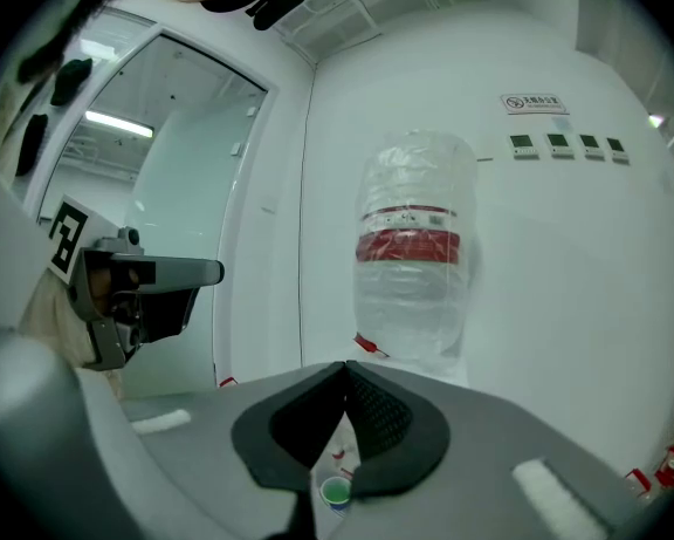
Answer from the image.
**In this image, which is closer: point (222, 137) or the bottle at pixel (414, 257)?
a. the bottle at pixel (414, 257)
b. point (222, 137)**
a

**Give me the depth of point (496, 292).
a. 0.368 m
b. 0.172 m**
a

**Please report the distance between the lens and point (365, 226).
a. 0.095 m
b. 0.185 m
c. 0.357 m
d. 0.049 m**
c

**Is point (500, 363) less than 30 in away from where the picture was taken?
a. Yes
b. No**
a

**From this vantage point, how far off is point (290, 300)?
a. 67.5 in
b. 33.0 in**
b

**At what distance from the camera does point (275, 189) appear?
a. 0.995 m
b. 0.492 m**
a

